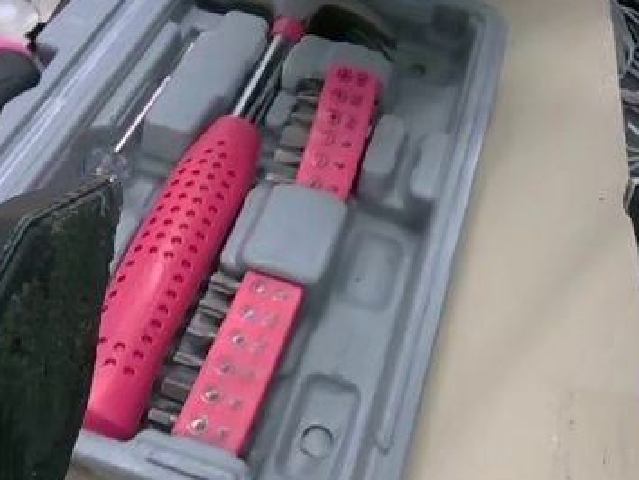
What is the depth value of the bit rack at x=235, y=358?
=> 17.0 centimetres
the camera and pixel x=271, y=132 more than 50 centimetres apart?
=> no
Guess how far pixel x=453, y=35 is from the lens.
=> 25.6 centimetres
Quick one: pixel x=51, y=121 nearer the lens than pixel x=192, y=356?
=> no
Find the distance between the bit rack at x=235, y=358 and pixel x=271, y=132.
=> 8.8 centimetres
